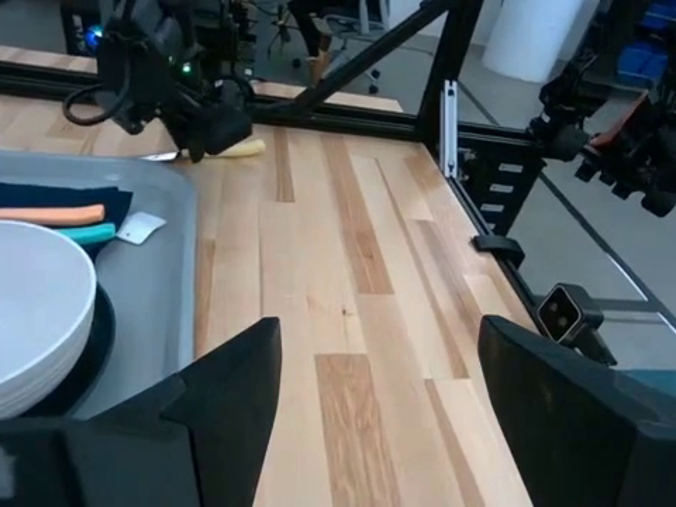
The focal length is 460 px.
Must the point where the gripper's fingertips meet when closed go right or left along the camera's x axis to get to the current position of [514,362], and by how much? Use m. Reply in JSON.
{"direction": "right", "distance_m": 0.023}

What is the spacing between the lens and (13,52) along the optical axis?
711mm

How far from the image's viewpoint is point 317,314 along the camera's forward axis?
0.410m

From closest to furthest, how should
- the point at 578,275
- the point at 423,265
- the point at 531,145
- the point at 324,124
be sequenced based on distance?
the point at 423,265 < the point at 324,124 < the point at 531,145 < the point at 578,275

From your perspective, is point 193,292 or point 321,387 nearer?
point 321,387

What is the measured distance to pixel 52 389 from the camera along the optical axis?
0.847 feet

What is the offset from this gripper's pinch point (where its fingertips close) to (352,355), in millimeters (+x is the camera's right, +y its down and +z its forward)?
(1, 65, 272)

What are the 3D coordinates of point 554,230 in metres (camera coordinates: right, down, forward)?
(1.101, -0.118, 2.301)

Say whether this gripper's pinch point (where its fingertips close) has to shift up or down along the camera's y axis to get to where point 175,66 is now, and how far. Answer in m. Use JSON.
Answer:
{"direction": "up", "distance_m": 0.185}

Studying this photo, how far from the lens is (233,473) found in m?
0.073

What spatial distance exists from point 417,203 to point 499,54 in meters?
4.214

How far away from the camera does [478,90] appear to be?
3695 mm

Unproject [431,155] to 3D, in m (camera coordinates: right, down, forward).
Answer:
(0.150, -0.157, 0.732)

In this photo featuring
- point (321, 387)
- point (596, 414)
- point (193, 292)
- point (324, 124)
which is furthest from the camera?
point (324, 124)

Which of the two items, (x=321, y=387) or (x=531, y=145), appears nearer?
(x=321, y=387)

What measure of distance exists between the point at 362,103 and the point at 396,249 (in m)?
0.419

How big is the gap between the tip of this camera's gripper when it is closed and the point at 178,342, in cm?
27.3

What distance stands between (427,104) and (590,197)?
237.1cm

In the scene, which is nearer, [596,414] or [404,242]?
[596,414]

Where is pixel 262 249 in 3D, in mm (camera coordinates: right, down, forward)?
(-77, -4, 468)

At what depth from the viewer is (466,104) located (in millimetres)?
3384

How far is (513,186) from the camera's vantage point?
85.2 centimetres

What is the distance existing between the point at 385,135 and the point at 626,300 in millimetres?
1708

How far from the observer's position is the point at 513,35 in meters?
4.027

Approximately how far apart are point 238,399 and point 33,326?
0.301 meters

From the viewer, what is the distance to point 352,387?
355 millimetres

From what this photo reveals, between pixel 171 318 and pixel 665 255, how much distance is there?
8.675 ft
